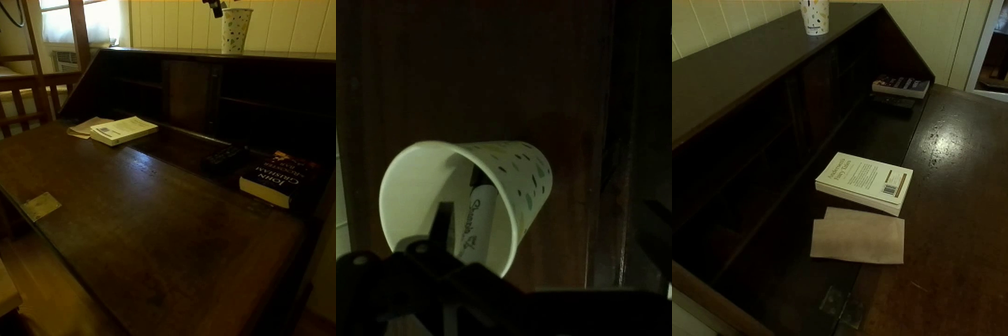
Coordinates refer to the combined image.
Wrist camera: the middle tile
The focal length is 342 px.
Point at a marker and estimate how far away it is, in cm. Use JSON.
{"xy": [478, 219], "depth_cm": 20.9}
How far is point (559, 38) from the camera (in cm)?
25.1
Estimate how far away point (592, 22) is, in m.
0.238
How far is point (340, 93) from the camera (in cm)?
37.7
